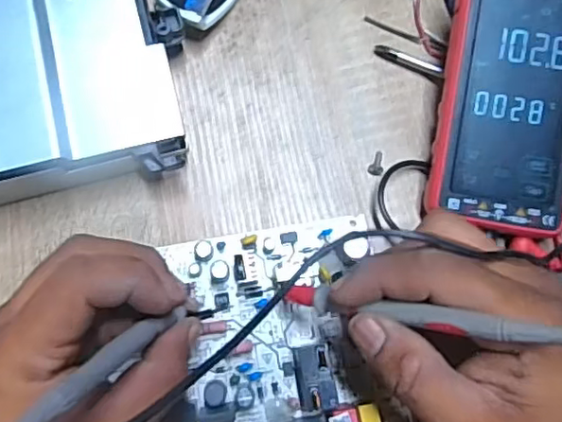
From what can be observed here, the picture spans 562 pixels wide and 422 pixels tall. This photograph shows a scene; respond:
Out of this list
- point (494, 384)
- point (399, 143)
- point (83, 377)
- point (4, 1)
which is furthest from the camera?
point (399, 143)

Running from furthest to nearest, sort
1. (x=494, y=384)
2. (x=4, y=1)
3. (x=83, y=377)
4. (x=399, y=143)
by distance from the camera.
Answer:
(x=399, y=143) → (x=4, y=1) → (x=494, y=384) → (x=83, y=377)

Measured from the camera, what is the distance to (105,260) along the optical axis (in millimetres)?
241

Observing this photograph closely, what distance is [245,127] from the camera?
35.2 centimetres

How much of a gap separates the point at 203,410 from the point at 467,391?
0.14 m

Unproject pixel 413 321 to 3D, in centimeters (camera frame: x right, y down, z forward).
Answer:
(5.4, 4.4, 25.3)

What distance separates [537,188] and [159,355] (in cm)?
21.9

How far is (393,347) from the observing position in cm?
25.1

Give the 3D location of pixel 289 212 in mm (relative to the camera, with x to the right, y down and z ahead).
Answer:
(4, 0, 344)

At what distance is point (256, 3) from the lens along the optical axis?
36.6 centimetres

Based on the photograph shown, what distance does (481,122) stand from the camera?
1.079ft

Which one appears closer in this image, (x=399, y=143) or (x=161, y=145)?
(x=161, y=145)

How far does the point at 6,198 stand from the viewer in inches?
13.01

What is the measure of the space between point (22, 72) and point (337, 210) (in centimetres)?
19.4

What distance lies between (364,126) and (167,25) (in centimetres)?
13.4

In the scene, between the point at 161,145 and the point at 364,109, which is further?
the point at 364,109

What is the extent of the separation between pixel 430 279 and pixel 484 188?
105mm

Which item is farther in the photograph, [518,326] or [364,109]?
[364,109]

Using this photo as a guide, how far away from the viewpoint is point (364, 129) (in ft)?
1.18

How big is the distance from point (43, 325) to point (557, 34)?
11.75 inches

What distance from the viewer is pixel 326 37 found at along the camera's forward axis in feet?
1.20

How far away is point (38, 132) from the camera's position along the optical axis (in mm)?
299

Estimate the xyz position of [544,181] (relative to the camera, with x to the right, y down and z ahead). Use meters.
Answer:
(0.144, -0.018, 0.331)
